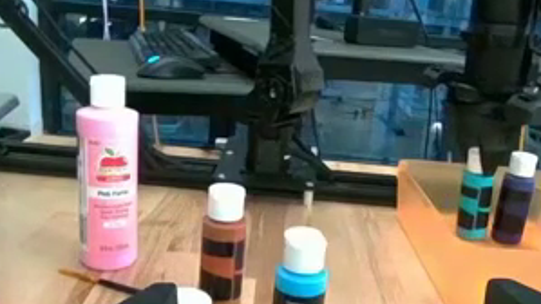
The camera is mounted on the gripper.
Suppose the planner flips the frame vertically. Which side, right or left, holds the tall pink bottle @ 107,120?
Left
Does the tall pink bottle @ 107,120 lie within pixel columns 0 to width / 2?
Yes
